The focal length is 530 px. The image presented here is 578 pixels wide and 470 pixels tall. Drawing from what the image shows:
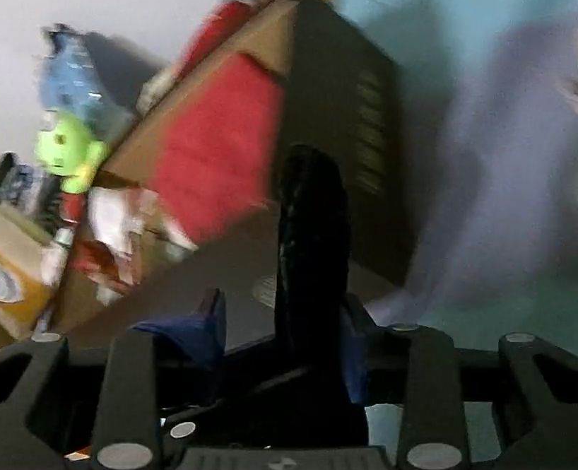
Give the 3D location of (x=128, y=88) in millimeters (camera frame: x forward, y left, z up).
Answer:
(989, 321, 288)

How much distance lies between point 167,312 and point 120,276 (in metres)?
0.13

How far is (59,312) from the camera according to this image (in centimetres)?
43.9

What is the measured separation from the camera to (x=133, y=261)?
1.392 feet

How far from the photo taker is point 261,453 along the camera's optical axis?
0.215ft

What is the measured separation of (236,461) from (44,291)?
0.96 m

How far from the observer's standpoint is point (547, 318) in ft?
0.69

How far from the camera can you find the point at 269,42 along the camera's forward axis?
0.38m

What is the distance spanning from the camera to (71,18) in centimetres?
84.1

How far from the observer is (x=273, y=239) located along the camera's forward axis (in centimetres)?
23.9

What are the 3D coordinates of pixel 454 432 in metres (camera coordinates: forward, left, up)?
(0.069, -0.024, -0.029)

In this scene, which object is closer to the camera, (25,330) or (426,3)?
(426,3)

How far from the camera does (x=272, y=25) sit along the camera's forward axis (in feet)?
1.20

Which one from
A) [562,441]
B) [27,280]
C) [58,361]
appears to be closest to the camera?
[562,441]

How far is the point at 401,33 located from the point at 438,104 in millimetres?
100

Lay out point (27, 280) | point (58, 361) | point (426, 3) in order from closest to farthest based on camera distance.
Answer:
1. point (58, 361)
2. point (426, 3)
3. point (27, 280)

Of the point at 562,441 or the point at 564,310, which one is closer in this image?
the point at 562,441

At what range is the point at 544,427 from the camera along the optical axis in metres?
0.07

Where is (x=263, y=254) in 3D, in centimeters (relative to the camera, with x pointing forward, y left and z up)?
(25.0, 1.2, -0.9)

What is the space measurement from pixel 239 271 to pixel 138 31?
741 millimetres

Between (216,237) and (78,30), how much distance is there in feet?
2.66

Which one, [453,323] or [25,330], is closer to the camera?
[453,323]

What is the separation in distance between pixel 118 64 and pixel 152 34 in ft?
0.39
